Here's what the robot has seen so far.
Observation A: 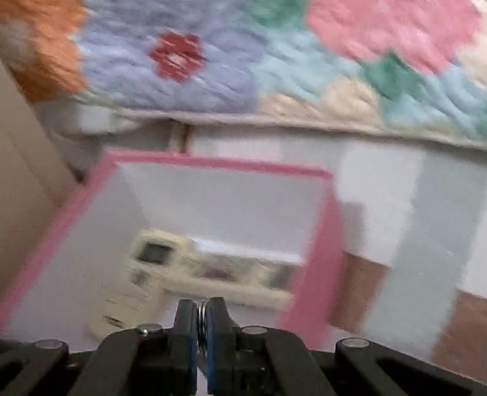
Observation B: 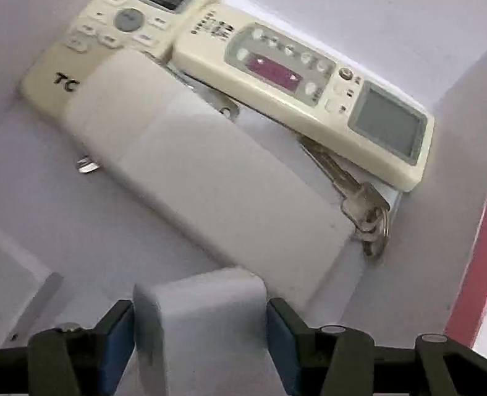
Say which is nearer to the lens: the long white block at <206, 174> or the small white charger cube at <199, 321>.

The small white charger cube

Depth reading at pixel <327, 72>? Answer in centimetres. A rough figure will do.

23cm

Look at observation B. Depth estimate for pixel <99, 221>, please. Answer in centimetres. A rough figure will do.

21cm

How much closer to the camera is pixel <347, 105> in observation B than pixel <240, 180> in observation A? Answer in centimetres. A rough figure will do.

14cm

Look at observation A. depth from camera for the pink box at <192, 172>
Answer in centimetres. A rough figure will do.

37cm

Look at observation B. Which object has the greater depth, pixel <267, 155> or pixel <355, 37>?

Pixel <355, 37>

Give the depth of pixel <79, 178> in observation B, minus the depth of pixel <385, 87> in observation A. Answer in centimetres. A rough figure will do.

-12cm

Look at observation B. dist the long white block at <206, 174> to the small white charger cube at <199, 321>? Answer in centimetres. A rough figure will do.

9cm

